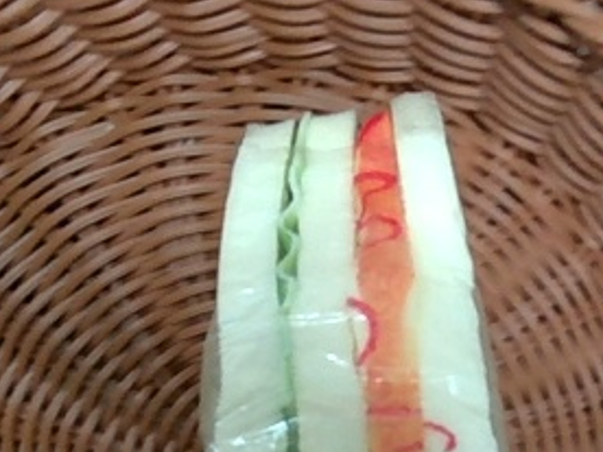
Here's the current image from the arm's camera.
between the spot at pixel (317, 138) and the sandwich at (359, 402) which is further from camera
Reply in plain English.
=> The spot at pixel (317, 138) is farther.
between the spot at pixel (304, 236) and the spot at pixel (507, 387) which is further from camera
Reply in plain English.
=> The spot at pixel (507, 387) is farther.
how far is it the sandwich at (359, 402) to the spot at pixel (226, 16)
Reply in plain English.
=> They're about 10.8 cm apart.
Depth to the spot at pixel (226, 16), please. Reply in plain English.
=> Its depth is about 21.2 cm.
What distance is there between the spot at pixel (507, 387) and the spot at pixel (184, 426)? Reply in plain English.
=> Estimated: 8.8 cm.
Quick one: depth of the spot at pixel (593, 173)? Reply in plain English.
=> It's roughly 20.9 cm from the lens.
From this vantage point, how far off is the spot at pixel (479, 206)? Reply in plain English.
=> Looks like 21.9 cm.
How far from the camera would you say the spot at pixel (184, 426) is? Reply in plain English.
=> Looks like 23.2 cm.
